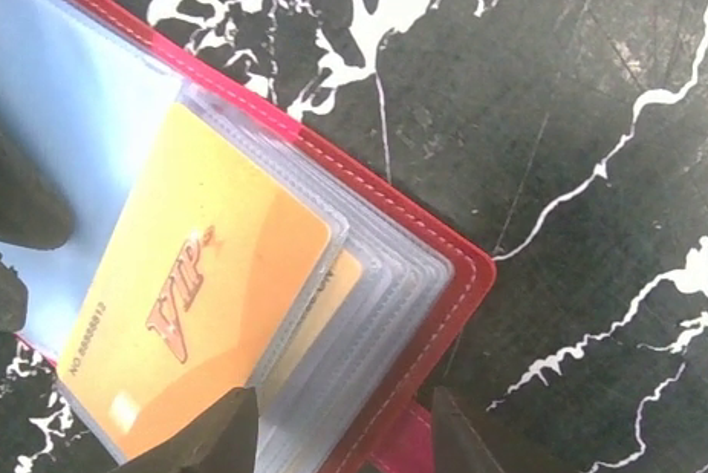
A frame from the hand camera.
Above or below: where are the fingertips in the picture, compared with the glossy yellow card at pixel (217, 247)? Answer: Below.
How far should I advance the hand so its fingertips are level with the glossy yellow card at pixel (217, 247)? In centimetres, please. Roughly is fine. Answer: 3 cm.
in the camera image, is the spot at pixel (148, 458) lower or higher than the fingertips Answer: Lower.
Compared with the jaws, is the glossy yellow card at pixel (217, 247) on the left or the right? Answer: Left.
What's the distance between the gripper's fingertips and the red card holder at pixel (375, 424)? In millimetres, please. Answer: 23 mm.
